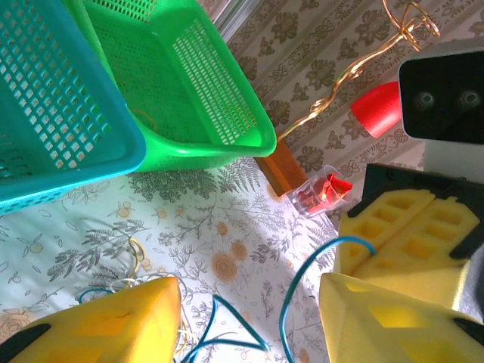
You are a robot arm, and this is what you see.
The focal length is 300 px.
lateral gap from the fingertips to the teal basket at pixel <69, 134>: left by 16.6 cm
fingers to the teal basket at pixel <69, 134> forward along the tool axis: 19.5 cm
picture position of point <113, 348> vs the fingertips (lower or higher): lower
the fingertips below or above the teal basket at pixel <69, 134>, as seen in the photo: below
